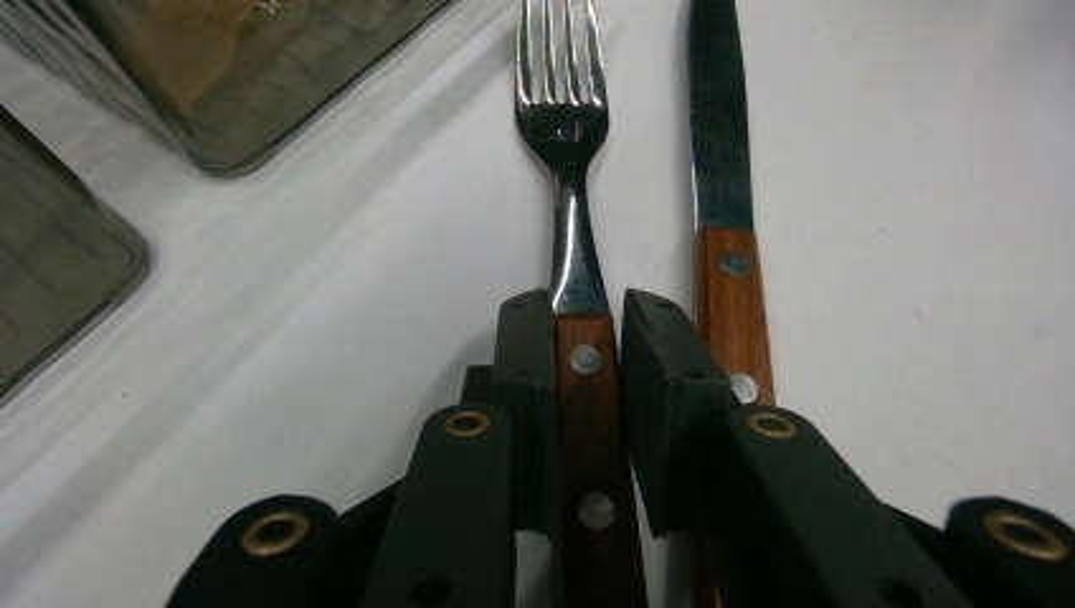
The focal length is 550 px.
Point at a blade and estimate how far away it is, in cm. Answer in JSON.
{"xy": [721, 206], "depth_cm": 12.5}
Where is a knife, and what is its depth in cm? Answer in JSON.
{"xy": [728, 297], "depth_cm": 11.0}
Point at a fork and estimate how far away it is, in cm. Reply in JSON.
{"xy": [561, 105], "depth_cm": 14.1}
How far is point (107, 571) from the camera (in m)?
0.10
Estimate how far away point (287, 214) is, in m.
0.13
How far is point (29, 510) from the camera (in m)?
0.10
